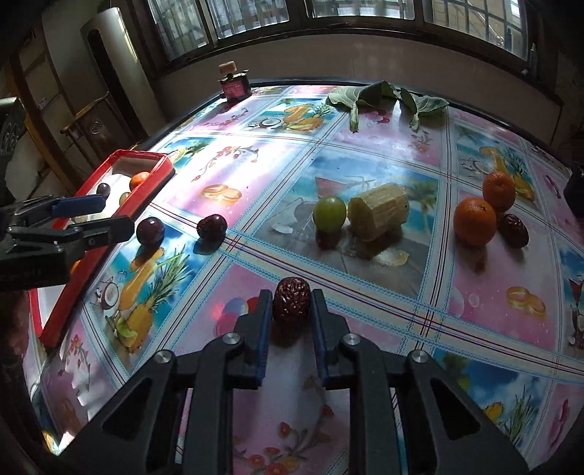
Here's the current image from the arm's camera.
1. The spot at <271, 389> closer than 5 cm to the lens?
no
